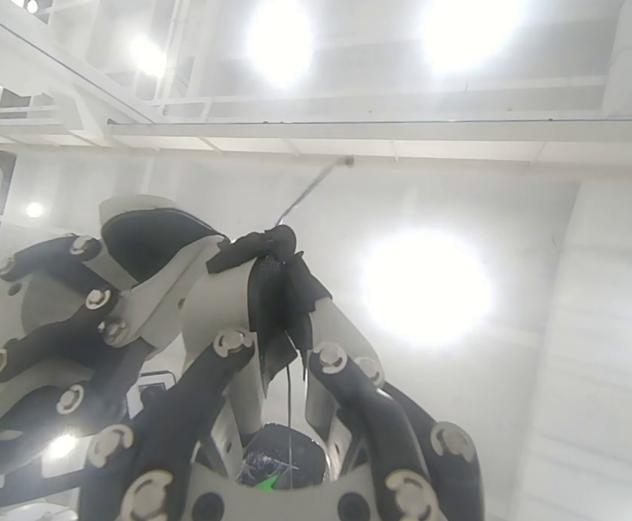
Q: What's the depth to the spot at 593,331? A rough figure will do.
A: ~116 inches
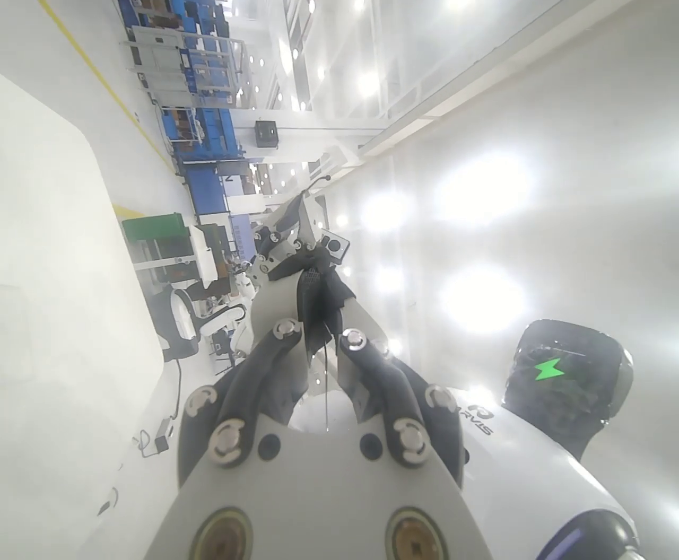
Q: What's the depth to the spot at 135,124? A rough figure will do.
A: ~130 inches
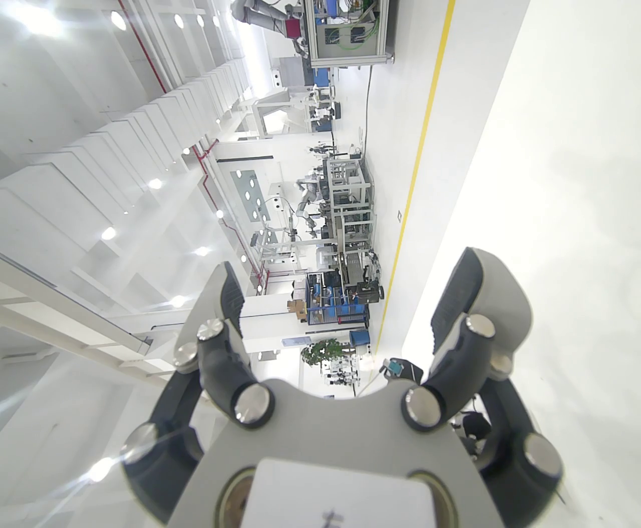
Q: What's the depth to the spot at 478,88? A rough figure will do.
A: ~50 inches
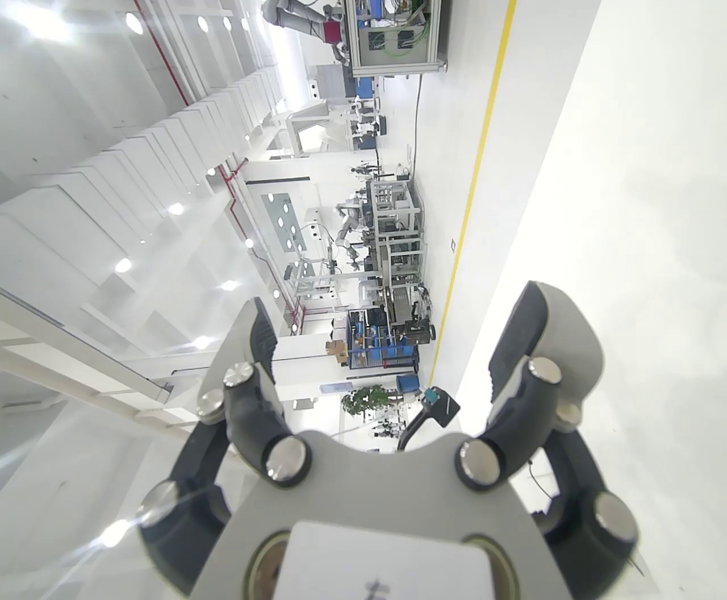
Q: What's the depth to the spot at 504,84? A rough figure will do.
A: ~63 inches
